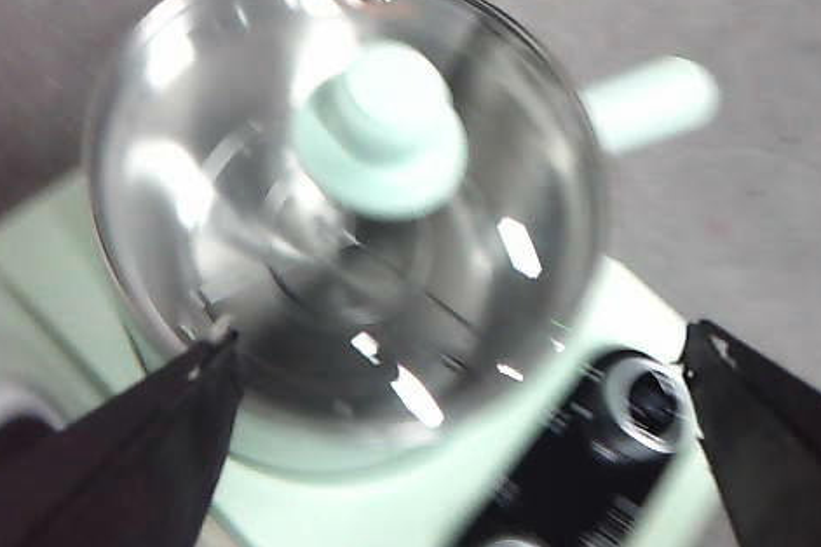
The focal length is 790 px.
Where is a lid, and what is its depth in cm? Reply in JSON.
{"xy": [342, 162], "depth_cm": 21.5}
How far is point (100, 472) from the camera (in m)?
0.083
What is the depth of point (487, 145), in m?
0.268
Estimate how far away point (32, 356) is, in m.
0.243
